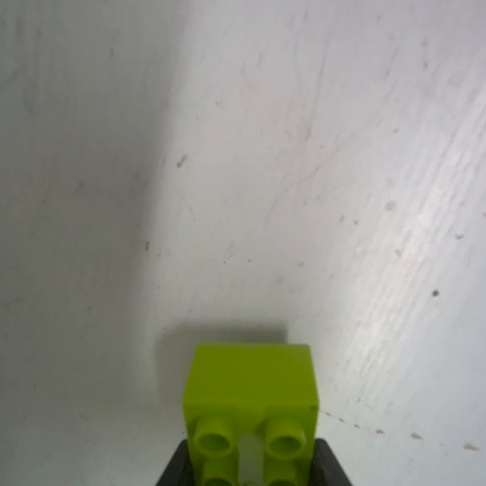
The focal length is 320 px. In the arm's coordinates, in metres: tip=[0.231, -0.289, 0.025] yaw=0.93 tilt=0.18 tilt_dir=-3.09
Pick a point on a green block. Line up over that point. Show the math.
Green block: at (249, 404)
Going straight down, the gripper lands at: (255, 455)
Error right in the picture: about 0.000 m
Error up in the picture: about 0.029 m
Picture right, in the arm's axes = (cos(yaw), sin(yaw)) = (cos(0.93), sin(0.93)) = (0.598, 0.802)
Picture up, in the arm's axes = (-sin(yaw), cos(yaw)) = (-0.802, 0.598)
Move = error right * picture right + error up * picture up = 0.000 * (0.598, 0.802) + 0.029 * (-0.802, 0.598) = (-0.023, 0.017) m
Target = tip + move = (0.231, -0.289) + (-0.023, 0.017) = (0.208, -0.272) m
Distance to move = sqrt((-0.023)^2 + 0.017^2) = 0.029 m
Lined up to begin with (within 0.02 m)? 0.029 >= 0.02, so no
